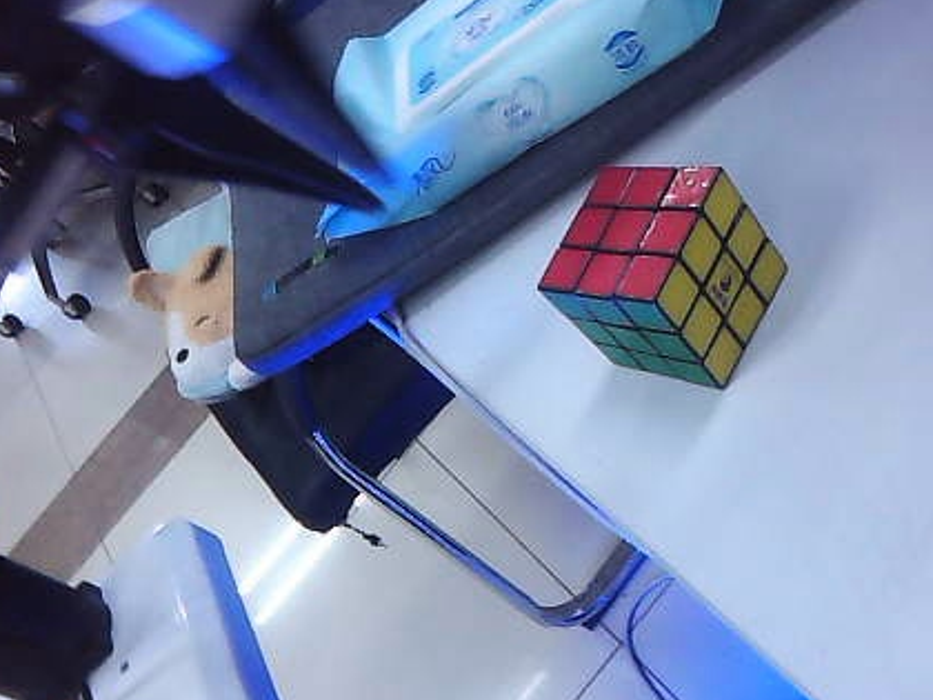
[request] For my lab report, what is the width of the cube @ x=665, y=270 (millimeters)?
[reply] 79 mm
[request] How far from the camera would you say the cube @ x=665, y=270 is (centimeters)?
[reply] 34.0 cm
